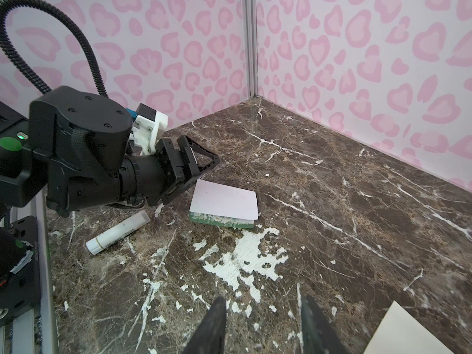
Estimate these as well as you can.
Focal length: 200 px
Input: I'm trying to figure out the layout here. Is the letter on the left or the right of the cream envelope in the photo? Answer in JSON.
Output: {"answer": "left"}
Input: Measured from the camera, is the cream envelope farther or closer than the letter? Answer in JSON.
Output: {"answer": "closer"}
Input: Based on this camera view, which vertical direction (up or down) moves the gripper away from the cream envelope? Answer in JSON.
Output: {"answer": "up"}
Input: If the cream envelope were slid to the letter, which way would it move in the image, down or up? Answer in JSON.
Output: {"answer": "up"}
